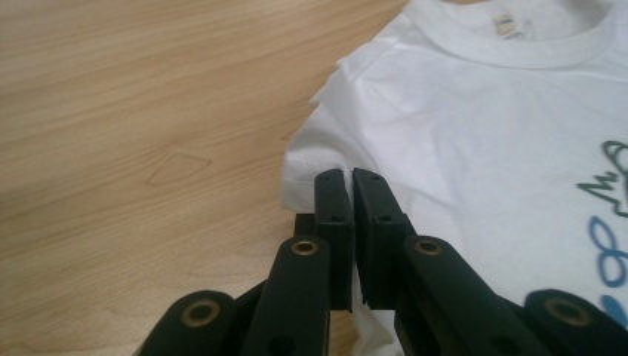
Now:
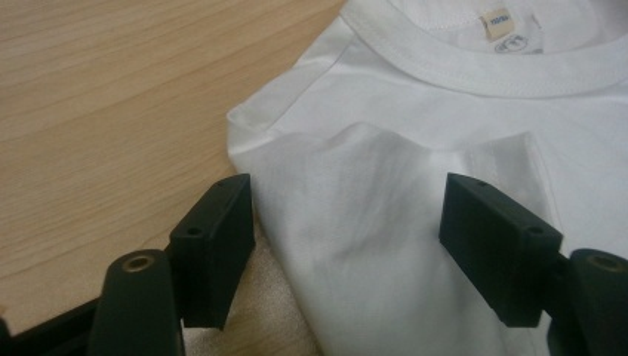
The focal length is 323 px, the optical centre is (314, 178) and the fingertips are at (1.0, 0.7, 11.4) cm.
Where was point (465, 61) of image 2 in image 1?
[483, 43]
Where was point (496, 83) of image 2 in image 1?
[503, 59]
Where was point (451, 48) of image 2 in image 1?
[474, 35]
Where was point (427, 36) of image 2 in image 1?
[459, 27]
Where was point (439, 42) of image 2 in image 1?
[466, 31]
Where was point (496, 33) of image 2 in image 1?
[504, 30]
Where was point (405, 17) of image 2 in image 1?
[445, 14]
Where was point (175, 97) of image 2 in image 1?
[293, 56]
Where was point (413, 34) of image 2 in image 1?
[451, 26]
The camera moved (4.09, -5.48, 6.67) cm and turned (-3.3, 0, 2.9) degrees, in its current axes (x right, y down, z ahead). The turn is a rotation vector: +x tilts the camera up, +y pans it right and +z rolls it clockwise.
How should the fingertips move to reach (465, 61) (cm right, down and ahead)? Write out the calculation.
Match in image 1: (483, 43)
Lens distortion: small
With the camera's turn undone = (483, 43) rotated by (3.3, 0, -2.9) degrees = (480, 12)
Parallax in y = 12 - 61 = -49 px
Pixels from centre = 12 - 178 = -166 px
Depth = (focal length × move down - pixels from centre × move ahead) / parallax = (323 × (-5.48) - (-166) × 6.67) / (-49) = (-1770.04 - (-1107.22)) / (-49) = -662.82 / (-49) = 13.5 cm
Right of the camera = (x - centre x) × depth / focal length = (465 - 314) × 13.5 / 323 = 6.3 cm
Down from the camera = (y - centre y) × depth / focal length = (61 - 178) × 13.5 / 323 = -4.9 cm
From the fingertips = (right, down, depth) - fingertips = (6.3, -4.9, 13.5) - (1.0, 0.7, 11.4) = (5.3, -5.6, 2.1) cm
Between the fingers? no
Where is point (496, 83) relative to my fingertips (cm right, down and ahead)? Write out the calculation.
Match in image 1: (503, 59)
Lens distortion: small
With the camera's turn undone = (503, 59) rotated by (3.3, 0, -2.9) degrees = (501, 28)
Parallax in y = 28 - 83 = -55 px
Pixels from centre = 28 - 178 = -150 px
Depth = (focal length × move down - pixels from centre × move ahead) / parallax = (323 × (-5.48) - (-150) × 6.67) / (-55) = (-1770.04 - (-1000.5)) / (-55) = -769.54 / (-55) = 14.0 cm
Right of the camera = (x - centre x) × depth / focal length = (496 - 314) × 14.0 / 323 = 7.9 cm
Down from the camera = (y - centre y) × depth / focal length = (83 - 178) × 14.0 / 323 = -4.1 cm
From the fingertips = (right, down, depth) - fingertips = (7.9, -4.1, 14.0) - (1.0, 0.7, 11.4) = (6.9, -4.8, 2.6) cm
Between the fingers? no
